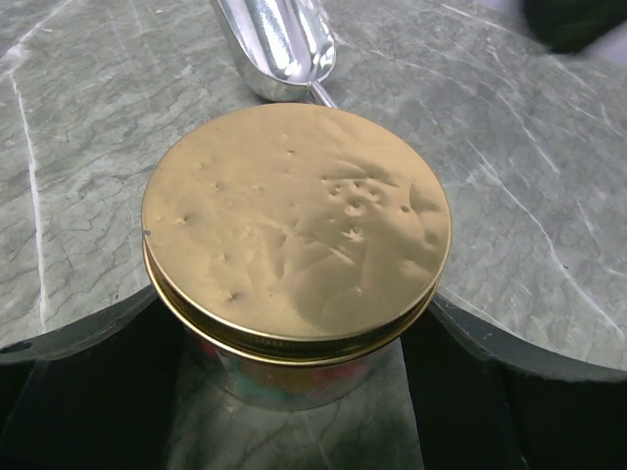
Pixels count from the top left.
depth from camera for the spot at (218, 390)
Tell me briefly.
The spot at (218, 390) lies at roughly 5 inches from the camera.
depth from camera for the spot at (558, 180)
Tell me briefly.
The spot at (558, 180) lies at roughly 9 inches from the camera.
depth from camera for the spot at (254, 427)
Tell me briefly.
The spot at (254, 427) lies at roughly 5 inches from the camera.
depth from camera for the spot at (466, 117)
Tell me briefly.
The spot at (466, 117) lies at roughly 10 inches from the camera.
